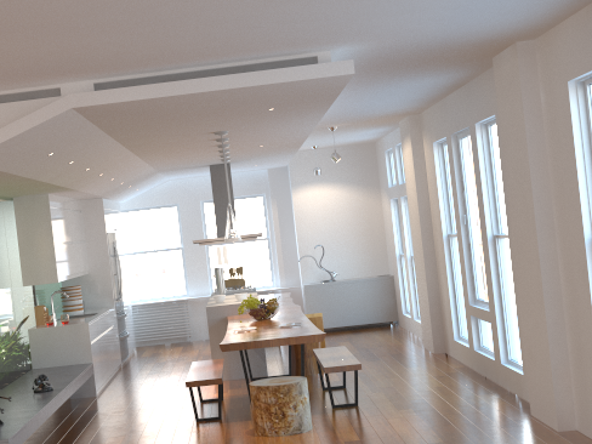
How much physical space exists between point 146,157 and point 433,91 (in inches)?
124

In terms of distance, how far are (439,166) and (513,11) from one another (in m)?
5.40

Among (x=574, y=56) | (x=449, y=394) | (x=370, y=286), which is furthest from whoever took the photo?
(x=370, y=286)

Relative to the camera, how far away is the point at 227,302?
40.0 feet

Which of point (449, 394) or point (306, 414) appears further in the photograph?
point (449, 394)

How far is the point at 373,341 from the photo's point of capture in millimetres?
14216

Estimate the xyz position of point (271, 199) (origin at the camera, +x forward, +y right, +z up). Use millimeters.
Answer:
(16680, -390, 344)

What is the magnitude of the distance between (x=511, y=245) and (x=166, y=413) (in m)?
3.50

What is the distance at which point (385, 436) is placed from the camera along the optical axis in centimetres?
805

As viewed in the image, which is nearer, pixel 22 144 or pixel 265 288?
pixel 22 144

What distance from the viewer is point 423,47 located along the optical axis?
7389 millimetres

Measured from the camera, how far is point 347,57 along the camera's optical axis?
7379 mm

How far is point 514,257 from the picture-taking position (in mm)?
8338

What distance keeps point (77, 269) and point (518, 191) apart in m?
6.57

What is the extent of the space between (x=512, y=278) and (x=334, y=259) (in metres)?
7.05

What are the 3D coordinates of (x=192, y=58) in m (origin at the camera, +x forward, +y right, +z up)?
(6.59, -0.64, 1.00)

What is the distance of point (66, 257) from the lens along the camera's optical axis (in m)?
12.2

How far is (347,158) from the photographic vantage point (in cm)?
1628

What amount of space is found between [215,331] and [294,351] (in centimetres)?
90

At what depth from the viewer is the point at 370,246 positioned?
16287 millimetres

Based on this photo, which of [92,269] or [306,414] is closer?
[306,414]

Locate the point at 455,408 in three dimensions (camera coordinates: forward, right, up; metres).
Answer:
(8.91, 1.28, -1.51)

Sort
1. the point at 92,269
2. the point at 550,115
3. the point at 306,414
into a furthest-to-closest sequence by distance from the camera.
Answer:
1. the point at 92,269
2. the point at 306,414
3. the point at 550,115
